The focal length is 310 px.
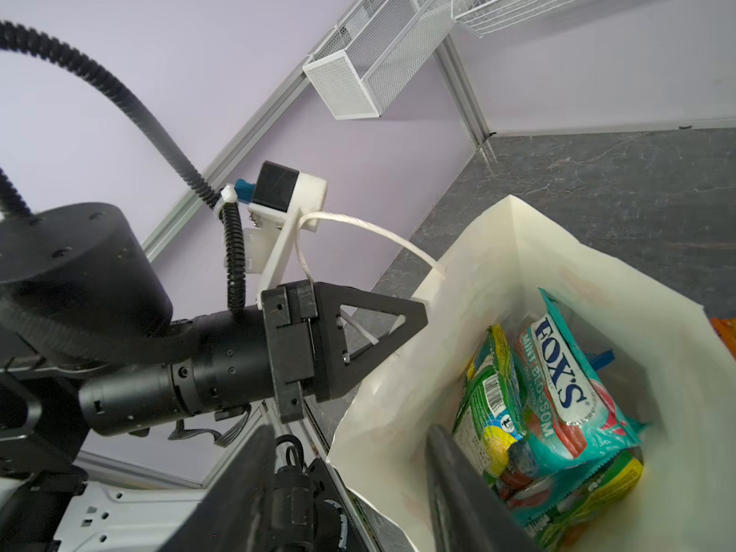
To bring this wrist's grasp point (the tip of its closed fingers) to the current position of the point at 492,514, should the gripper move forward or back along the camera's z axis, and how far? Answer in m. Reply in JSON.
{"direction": "back", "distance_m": 0.032}

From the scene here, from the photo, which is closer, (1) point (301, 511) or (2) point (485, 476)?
(2) point (485, 476)

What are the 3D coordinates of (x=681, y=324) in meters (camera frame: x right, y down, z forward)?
(0.170, 0.024, 0.180)

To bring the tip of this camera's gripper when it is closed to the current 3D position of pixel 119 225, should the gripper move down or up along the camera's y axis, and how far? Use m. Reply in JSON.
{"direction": "up", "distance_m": 0.068}

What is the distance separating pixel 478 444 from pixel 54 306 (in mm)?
282

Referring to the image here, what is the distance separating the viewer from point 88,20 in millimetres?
379

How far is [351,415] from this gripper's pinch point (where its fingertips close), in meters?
0.118

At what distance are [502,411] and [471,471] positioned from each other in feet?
0.657

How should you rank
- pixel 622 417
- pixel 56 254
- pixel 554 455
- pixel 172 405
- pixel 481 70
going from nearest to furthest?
pixel 56 254 < pixel 172 405 < pixel 622 417 < pixel 554 455 < pixel 481 70

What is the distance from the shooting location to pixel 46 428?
15.5cm

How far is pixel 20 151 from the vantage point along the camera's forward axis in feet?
1.250

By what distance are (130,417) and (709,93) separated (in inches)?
29.50

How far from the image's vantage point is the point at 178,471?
0.639 meters

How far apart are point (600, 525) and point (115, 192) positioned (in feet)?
2.174

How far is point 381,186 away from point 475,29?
31.7 centimetres

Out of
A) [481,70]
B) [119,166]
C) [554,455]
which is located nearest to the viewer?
[554,455]

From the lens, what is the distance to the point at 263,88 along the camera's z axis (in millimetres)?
510

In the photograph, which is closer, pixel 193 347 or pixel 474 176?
pixel 193 347

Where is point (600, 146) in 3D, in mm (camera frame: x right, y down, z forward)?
(399, -211, 554)

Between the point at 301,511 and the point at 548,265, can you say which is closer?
the point at 548,265

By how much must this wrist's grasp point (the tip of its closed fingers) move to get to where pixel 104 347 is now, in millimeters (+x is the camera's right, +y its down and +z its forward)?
(-111, -17, 36)

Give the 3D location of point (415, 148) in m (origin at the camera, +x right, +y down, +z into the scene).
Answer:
(0.108, -0.278, 0.720)

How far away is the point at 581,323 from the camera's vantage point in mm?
257

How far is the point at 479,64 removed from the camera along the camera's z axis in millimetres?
659

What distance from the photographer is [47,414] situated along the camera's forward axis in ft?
0.509

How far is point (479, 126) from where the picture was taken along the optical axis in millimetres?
768

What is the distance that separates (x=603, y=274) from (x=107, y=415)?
29.7 centimetres
